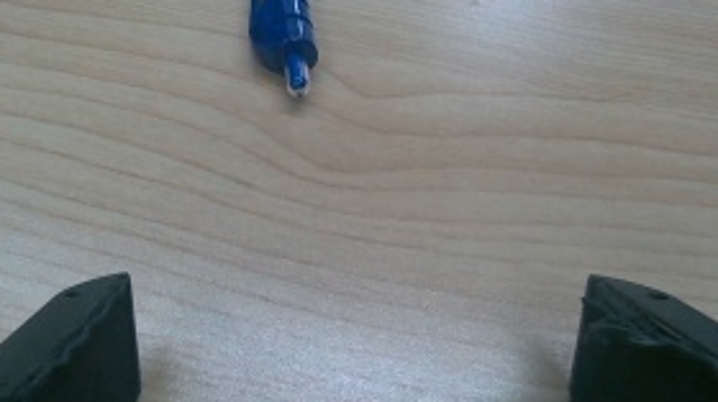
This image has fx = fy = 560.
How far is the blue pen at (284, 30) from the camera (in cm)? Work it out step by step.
True span ≈ 1.5 cm
Edge pixels: (252, 36), (311, 26)
Span in the image = √((311 − 252)² + (36 − 26)²) = 60 px
Distance from the camera = focal length × true span / span in the image = 560 × 1.5 / 60 = 14.0 cm
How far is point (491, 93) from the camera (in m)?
0.139
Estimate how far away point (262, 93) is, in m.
0.139
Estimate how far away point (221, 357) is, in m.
0.106
